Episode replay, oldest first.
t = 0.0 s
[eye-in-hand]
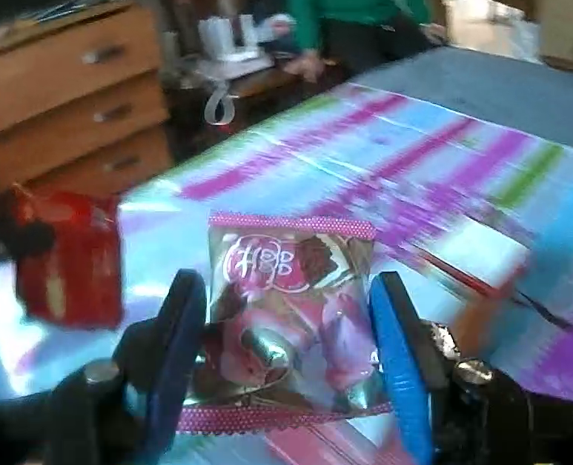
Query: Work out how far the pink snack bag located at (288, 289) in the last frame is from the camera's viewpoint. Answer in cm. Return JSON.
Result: {"value_cm": 12.1}
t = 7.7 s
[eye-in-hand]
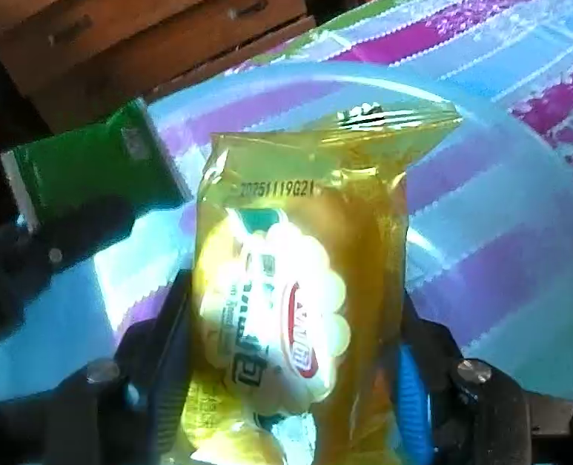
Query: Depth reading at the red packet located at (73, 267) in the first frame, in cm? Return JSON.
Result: {"value_cm": 24.4}
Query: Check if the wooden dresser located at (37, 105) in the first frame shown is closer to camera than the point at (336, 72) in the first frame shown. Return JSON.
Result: {"value": true}
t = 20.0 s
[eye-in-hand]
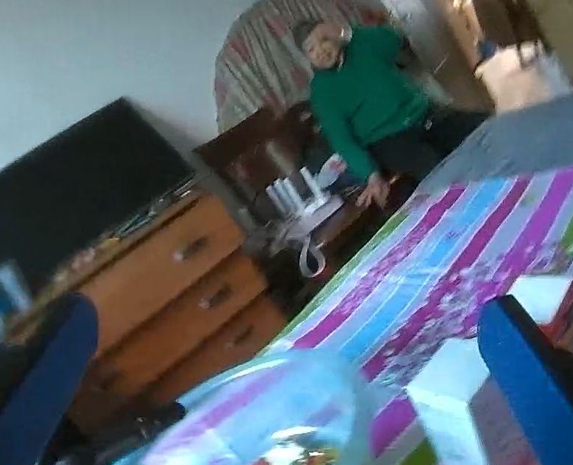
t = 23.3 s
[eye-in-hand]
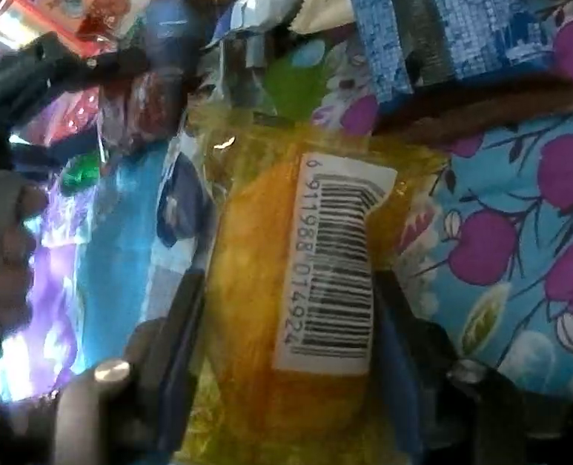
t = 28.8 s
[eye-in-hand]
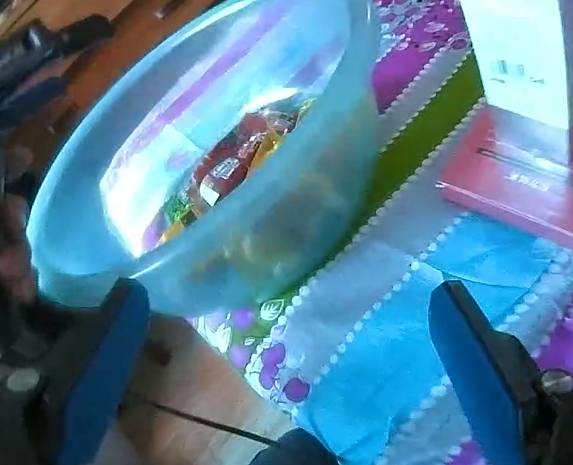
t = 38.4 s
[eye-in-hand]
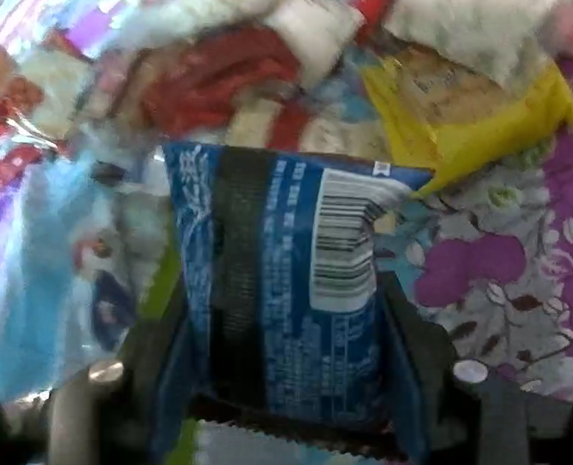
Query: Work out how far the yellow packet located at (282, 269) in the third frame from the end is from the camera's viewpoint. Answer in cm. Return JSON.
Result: {"value_cm": 11.8}
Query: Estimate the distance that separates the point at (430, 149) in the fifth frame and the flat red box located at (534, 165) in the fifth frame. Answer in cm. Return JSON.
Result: {"value_cm": 9.2}
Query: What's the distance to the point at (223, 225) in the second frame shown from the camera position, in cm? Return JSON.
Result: {"value_cm": 10.3}
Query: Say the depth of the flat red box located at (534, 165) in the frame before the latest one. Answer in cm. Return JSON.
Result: {"value_cm": 26.6}
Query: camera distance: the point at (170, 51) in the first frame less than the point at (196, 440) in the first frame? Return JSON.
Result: {"value": false}
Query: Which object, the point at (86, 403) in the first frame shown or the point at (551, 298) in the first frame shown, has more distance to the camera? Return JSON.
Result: {"value": "point at (551, 298) in the first frame shown"}
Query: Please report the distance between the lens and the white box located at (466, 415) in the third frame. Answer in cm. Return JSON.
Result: {"value_cm": 29.3}
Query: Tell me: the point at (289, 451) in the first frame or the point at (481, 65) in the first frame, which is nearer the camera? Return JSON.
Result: {"value": "point at (289, 451) in the first frame"}
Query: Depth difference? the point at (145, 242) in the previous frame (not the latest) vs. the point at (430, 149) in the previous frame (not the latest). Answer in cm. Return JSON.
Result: {"value_cm": 14.7}
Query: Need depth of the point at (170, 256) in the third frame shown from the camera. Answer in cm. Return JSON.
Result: {"value_cm": 131.0}
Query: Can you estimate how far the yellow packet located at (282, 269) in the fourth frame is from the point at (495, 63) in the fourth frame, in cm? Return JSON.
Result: {"value_cm": 9.2}
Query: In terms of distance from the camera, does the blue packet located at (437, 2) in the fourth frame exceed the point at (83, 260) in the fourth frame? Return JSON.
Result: {"value": false}
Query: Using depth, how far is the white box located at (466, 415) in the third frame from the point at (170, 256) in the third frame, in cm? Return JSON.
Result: {"value_cm": 112.1}
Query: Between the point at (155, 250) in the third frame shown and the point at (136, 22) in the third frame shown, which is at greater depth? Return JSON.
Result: {"value": "point at (136, 22) in the third frame shown"}
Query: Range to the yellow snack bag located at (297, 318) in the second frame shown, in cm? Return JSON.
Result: {"value_cm": 9.3}
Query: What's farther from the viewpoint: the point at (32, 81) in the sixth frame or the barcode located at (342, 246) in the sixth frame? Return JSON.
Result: {"value": "point at (32, 81) in the sixth frame"}
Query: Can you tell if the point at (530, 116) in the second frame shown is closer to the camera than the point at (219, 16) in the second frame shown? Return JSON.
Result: {"value": true}
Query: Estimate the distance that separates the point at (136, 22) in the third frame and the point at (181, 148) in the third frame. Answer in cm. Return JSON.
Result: {"value_cm": 63.7}
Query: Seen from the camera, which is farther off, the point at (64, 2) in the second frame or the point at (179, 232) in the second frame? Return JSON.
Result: {"value": "point at (64, 2) in the second frame"}
